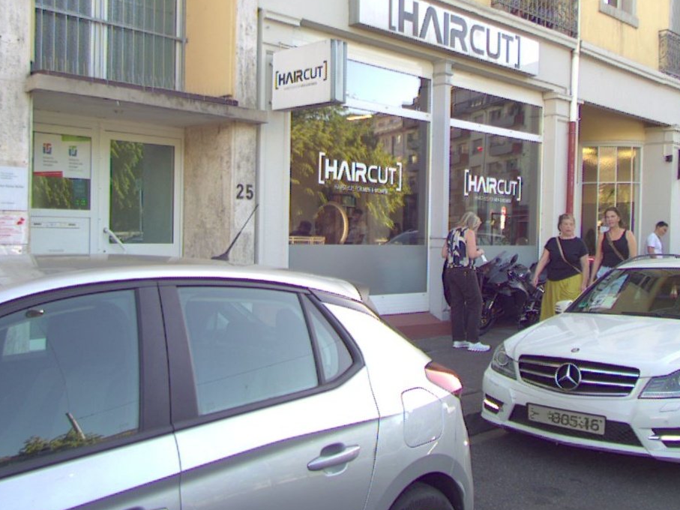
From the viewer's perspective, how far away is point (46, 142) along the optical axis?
23.1 ft

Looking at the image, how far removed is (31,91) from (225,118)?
2.06m

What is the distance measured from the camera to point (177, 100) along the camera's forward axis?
22.4 feet

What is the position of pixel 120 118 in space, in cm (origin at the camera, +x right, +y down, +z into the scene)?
(-231, -137, 759)

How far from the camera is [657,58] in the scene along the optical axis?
588 inches

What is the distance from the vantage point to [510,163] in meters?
14.8

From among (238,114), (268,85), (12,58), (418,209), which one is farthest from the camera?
(418,209)

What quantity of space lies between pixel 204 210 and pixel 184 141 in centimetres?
83

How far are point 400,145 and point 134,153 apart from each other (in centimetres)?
362

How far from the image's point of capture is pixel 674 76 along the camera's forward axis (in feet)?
49.9

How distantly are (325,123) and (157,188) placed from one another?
24.9 feet

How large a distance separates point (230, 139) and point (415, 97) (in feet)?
10.9

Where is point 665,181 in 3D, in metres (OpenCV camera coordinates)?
(6.61, -1.46, 15.91)

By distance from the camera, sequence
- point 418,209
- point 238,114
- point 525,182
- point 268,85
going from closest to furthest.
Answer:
point 238,114 → point 268,85 → point 418,209 → point 525,182

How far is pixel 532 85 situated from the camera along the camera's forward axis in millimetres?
12122

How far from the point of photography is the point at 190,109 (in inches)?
282

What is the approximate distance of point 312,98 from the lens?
7480mm

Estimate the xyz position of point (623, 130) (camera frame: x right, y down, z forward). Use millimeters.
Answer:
(5763, -2472, 15828)

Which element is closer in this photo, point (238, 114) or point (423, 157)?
point (238, 114)

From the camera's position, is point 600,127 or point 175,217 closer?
point 175,217

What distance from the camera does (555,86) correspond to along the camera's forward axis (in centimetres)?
1228

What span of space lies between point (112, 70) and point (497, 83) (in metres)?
6.15

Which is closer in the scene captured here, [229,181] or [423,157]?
[229,181]
